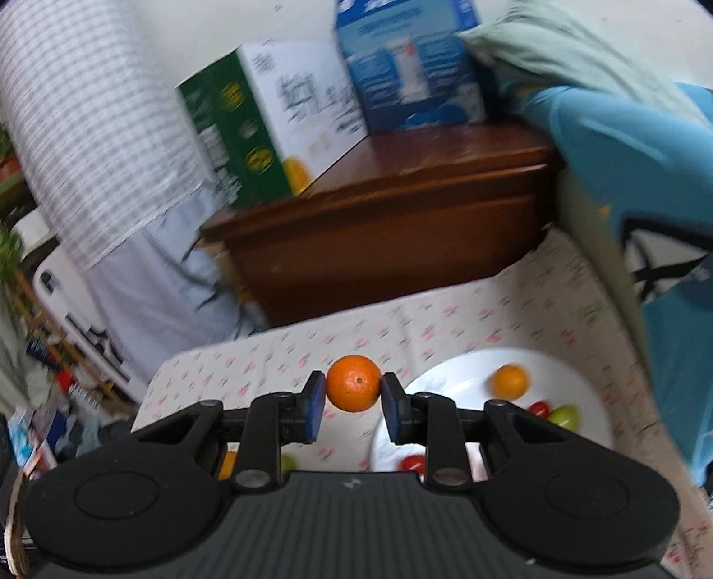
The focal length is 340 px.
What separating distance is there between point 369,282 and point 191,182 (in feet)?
1.711

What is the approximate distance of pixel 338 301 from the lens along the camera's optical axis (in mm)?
503

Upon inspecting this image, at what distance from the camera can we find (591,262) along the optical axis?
26.8 cm

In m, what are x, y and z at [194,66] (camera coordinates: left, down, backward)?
(0.384, -0.540, -0.604)

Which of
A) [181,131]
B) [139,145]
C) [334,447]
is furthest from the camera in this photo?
[181,131]

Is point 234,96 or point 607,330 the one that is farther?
point 234,96

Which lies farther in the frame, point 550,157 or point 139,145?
point 139,145

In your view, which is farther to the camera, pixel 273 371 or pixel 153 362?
pixel 153 362

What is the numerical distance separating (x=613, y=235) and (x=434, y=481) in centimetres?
26.0

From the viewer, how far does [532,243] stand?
0.382 metres

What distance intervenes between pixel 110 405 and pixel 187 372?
2.518 feet

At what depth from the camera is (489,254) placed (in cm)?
40.6

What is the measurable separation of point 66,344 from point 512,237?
108.5cm

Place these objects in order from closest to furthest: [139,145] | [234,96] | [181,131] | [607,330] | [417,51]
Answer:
[607,330], [234,96], [417,51], [139,145], [181,131]

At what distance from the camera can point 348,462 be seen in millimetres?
281

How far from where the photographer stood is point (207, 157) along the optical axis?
390 millimetres

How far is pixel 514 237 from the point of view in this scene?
384mm

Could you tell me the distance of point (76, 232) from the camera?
1.727ft

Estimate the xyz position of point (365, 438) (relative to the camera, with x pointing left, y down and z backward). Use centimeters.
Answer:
(-0.9, 14.2, -29.8)

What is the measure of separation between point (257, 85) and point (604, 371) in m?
0.456

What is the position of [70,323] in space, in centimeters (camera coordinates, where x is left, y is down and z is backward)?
(77.5, 8.4, -66.1)

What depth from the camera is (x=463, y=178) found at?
1.115 ft

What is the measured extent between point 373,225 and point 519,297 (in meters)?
0.200
